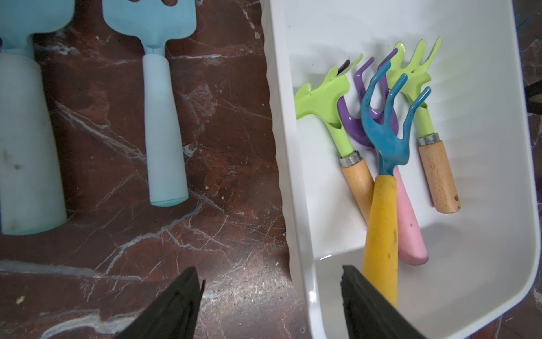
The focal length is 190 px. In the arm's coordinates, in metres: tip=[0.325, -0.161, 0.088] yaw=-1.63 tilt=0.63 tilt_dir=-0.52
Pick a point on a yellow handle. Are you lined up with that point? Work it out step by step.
Yellow handle: at (381, 257)
Going straight down, the gripper lands at: (243, 236)
Gap right in the picture ≈ 0.100 m
Gap up in the picture ≈ -0.010 m
Picture right, in the arm's axes = (cos(yaw), sin(yaw)) = (cos(-1.63), sin(-1.63)) = (-0.059, -0.998)
Picture up, in the arm's axes = (-sin(yaw), cos(yaw)) = (0.998, -0.059)
Move = gap right · picture right + gap up · picture up = 0.100 · (-0.059, -0.998) + (-0.010) · (0.998, -0.059) = (-0.016, -0.099) m
Goal = tip + move = (0.325, -0.161) + (-0.016, -0.099) = (0.309, -0.260) m
Length of the move = √((-0.016)² + (-0.099)²) = 0.100 m
Lined up (within 0.02 m)? 0.100 ≥ 0.02, so no
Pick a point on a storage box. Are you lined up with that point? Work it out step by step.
Storage box: at (475, 279)
Going straight down, the gripper lands at: (243, 236)
Gap right in the picture ≈ 0.222 m
Gap up in the picture ≈ -0.045 m
Picture right, in the arm's axes = (cos(yaw), sin(yaw)) = (cos(-1.63), sin(-1.63)) = (-0.059, -0.998)
Picture up, in the arm's axes = (-sin(yaw), cos(yaw)) = (0.998, -0.059)
Move = gap right · picture right + gap up · picture up = 0.222 · (-0.059, -0.998) + (-0.045) · (0.998, -0.059) = (-0.058, -0.219) m
Goal = tip + move = (0.325, -0.161) + (-0.058, -0.219) = (0.267, -0.380) m
Length of the move = √((-0.058)² + (-0.219)²) = 0.227 m
Lined up (within 0.02 m)? 0.227 ≥ 0.02, so no
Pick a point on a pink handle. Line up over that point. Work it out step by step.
Pink handle: at (413, 251)
Going straight down, the gripper lands at: (243, 236)
Gap right in the picture ≈ 0.174 m
Gap up in the picture ≈ -0.022 m
Picture right, in the arm's axes = (cos(yaw), sin(yaw)) = (cos(-1.63), sin(-1.63)) = (-0.059, -0.998)
Picture up, in the arm's axes = (-sin(yaw), cos(yaw)) = (0.998, -0.059)
Move = gap right · picture right + gap up · picture up = 0.174 · (-0.059, -0.998) + (-0.022) · (0.998, -0.059) = (-0.032, -0.172) m
Goal = tip + move = (0.325, -0.161) + (-0.032, -0.172) = (0.293, -0.333) m
Length of the move = √((-0.032)² + (-0.172)²) = 0.175 m
Lined up already (within 0.02 m)? 0.175 ≥ 0.02, so no
